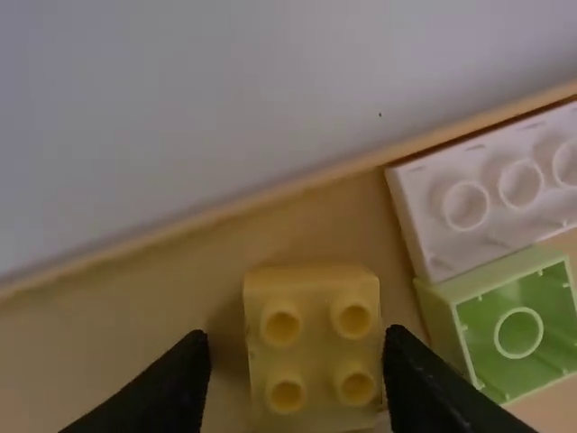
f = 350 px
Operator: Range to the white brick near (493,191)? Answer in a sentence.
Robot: From the look of it, the white brick near (493,191) is 9.6 centimeters from the camera.
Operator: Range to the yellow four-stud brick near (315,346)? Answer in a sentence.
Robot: From the look of it, the yellow four-stud brick near (315,346) is 8.6 centimeters from the camera.
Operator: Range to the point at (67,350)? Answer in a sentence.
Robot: From the look of it, the point at (67,350) is 9.7 centimeters from the camera.
